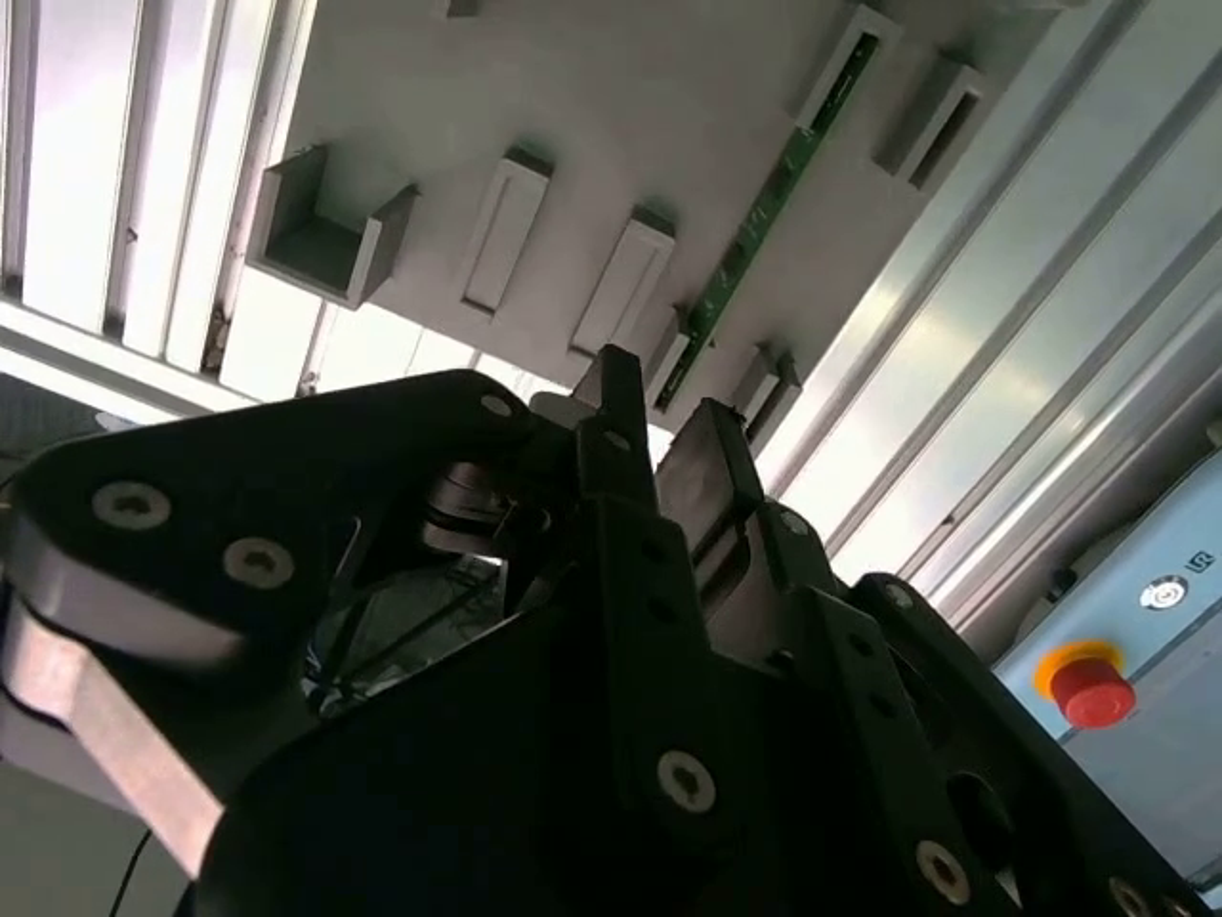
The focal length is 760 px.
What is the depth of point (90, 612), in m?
0.07
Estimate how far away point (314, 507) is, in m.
0.08
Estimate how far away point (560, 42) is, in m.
0.24
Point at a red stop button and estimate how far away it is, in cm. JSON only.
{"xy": [1093, 692], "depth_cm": 30.5}
